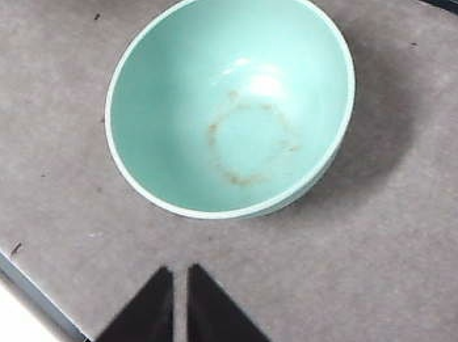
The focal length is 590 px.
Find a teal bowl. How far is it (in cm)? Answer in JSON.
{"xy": [229, 105], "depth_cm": 33.2}
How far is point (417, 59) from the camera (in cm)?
30.8
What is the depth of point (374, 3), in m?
0.329
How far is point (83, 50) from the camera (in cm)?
38.8
